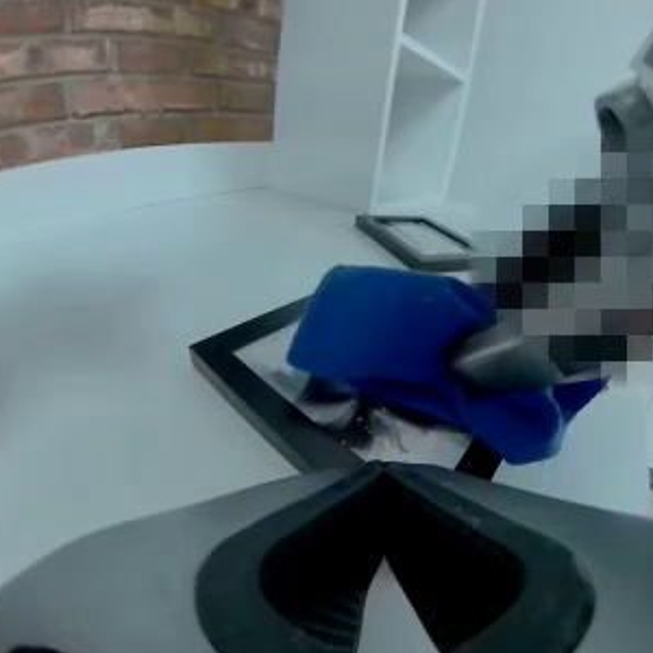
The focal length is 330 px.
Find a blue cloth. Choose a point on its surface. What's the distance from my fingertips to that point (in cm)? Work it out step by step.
Where the fingertips would meet: pixel (399, 459), depth ≈ 11.0 cm
Blue cloth: pixel (379, 331), depth ≈ 14.2 cm
Ahead = object depth - fingertip depth = 14.2 - 11.0 = 3.2 cm
Right of the fingertips ≈ -0.7 cm
Down from the fingertips ≈ -4.3 cm
Total distance = sqrt(ahead^2 + right^2 + down^2) = sqrt(3.2^2 + (-0.7)^2 + (-4.3)^2) = 5.4 cm
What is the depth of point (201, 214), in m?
0.390
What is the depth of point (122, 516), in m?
0.092
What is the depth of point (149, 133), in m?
0.422
